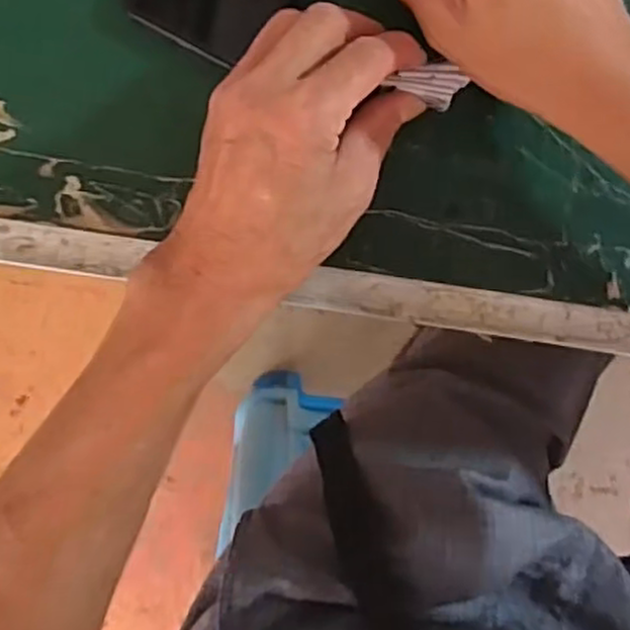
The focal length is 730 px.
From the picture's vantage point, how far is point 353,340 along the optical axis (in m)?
1.124

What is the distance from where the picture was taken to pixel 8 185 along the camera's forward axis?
365 millimetres

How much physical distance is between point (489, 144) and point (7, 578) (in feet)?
0.902

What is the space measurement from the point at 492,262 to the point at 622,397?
32.64 inches

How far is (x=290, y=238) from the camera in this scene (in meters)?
0.303

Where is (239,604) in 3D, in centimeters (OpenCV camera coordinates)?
(-3.6, 14.2, 43.1)

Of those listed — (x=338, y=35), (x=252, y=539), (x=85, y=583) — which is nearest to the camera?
(x=338, y=35)

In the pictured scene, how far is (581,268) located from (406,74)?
0.128 m

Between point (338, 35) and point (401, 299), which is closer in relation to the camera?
point (338, 35)

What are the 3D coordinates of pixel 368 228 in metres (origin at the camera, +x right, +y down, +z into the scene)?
(0.027, -0.044, 0.356)

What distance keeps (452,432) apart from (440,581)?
7.9cm

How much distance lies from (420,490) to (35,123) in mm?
289

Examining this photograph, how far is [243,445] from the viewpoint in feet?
3.203

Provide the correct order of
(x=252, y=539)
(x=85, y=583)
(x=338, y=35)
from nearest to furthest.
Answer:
(x=338, y=35)
(x=85, y=583)
(x=252, y=539)

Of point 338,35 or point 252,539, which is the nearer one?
point 338,35

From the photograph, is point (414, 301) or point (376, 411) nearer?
point (414, 301)

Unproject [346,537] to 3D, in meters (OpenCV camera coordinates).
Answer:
(0.020, 0.117, 0.447)

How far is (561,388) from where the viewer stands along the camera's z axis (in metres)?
0.540

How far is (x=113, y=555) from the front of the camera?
0.350 metres

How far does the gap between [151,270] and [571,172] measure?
20.5 cm

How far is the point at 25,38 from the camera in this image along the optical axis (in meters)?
0.358

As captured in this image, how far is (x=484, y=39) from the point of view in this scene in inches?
11.04

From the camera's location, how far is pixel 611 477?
109.8 cm
